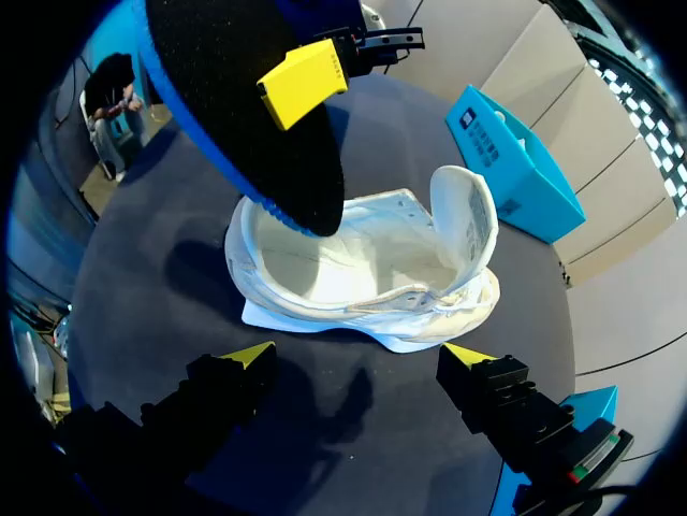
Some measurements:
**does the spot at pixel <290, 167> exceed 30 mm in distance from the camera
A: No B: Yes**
B

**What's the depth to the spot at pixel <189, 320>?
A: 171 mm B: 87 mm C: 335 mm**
A

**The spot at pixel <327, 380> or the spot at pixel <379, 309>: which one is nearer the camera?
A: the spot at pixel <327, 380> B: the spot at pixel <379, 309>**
B

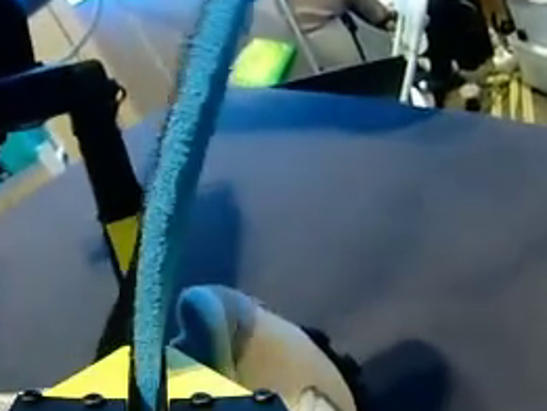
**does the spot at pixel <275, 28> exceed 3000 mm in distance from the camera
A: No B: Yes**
A

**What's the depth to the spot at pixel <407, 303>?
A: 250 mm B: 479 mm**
A

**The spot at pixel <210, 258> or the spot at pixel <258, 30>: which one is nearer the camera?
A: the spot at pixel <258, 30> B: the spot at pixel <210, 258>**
B

